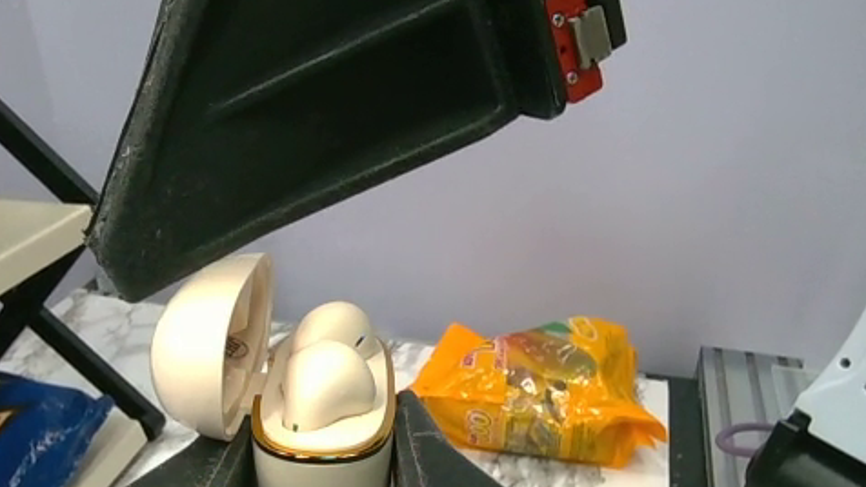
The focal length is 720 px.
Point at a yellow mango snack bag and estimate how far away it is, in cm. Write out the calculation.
Location: (550, 391)
Edges: (424, 368), (636, 398)
Apparent size = sqrt((636 - 424)**2 + (398 - 368)**2) = 214 px
True size ~ 18.0 cm
Distance from the camera = focal length * true size / apparent size = 720 * 18.0 / 214 = 60.6 cm
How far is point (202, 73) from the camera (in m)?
0.117
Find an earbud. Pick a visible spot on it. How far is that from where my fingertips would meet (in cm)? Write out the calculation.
Where the fingertips would meet: pixel (329, 409), depth ~ 14.9 cm
Earbud: pixel (328, 384), depth ~ 10.9 cm
Ahead = object depth - fingertip depth = 10.9 - 14.9 = -4.0 cm
Right of the fingertips ~ 0.2 cm
Down from the fingertips ~ -0.9 cm
Distance = sqrt(ahead**2 + right**2 + down**2) = sqrt((-4.0)**2 + 0.2**2 + (-0.9)**2) = 4.1 cm
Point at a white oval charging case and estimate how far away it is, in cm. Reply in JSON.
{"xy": [324, 478], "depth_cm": 9.8}
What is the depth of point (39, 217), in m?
0.507
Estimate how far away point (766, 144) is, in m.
0.607
